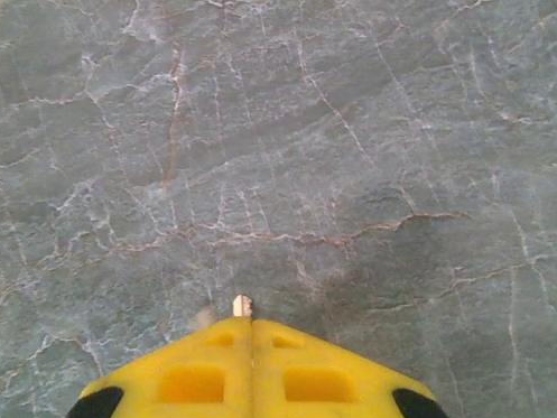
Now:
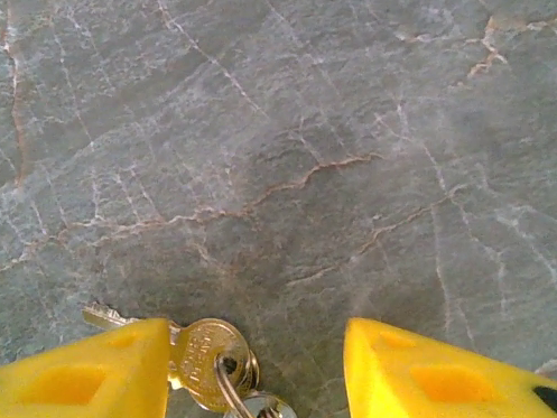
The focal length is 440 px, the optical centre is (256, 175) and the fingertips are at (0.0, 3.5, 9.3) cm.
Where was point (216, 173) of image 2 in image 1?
[324, 205]
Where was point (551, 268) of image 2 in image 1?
out of view
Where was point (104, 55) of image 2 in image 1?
[249, 95]
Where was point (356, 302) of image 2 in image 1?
[428, 339]
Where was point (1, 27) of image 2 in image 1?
[175, 63]
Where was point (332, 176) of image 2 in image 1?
[423, 225]
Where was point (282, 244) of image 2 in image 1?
[370, 275]
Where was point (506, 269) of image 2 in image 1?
out of view
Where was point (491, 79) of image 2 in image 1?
out of view
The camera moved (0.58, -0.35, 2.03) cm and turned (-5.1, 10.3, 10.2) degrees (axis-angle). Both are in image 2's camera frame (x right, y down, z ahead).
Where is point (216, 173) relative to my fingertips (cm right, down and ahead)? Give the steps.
Same point in image 1: (324, 205)
Lens distortion: small
Corrected for the turn = (324, 205) rotated by (5.1, -10.3, -10.2) degrees = (245, 160)
Parallax in x = 245 − 216 = 29 px
Pixels from centre = 245 − 256 = -11 px
Depth = (focal length × move right − pixels from centre × move ahead) ÷ parallax = (440 × 0.58 − (-11) × 2.03) ÷ 29 = (255.2 − (-22.33)) ÷ 29 = 277.53 ÷ 29 = 9.6 cm
Right of the camera = (x − centre x) × depth ÷ focal length = (216 − 256) × 9.6 ÷ 440 = -0.9 cm
Down from the camera = (y − centre y) × depth ÷ focal length = (173 − 175) × 9.6 ÷ 440 = 0.0 cm
Offset = (right, down, depth) − fingertips = (-0.9, 0.0, 9.6) − (0.0, 3.5, 9.3) = (-0.9, -3.5, 0.3) cm
Would closing now pinch that exact spot? no
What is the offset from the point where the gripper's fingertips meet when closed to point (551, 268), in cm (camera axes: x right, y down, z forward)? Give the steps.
Same point in image 1: out of view, so can't triangulate
Depth ≈ 9.0 cm
Right of the camera = (x − centre x) × depth ÷ focal length = (551 − 256) × 9.0 ÷ 440 = 6.0 cm
Down from the camera = (y − centre y) × depth ÷ focal length = (268 − 175) × 9.0 ÷ 440 = 1.9 cm
Offset = (right, down, depth) − fingertips = (6.0, 1.9, 9.0) − (0.0, 3.5, 9.3) = (6.0, -1.6, -0.3) cm
Would closing now pinch that exact spot? no
